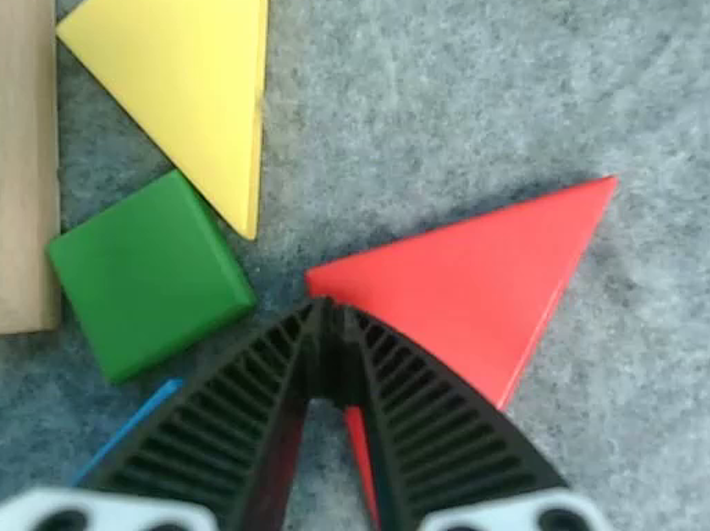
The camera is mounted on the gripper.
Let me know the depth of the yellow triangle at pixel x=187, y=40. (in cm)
14.2 cm
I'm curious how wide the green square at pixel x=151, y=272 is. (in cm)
3.5 cm
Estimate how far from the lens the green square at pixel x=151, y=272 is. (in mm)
135 mm
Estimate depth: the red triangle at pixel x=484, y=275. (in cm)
12.7 cm
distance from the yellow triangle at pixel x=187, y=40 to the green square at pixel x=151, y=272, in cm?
5.3 cm
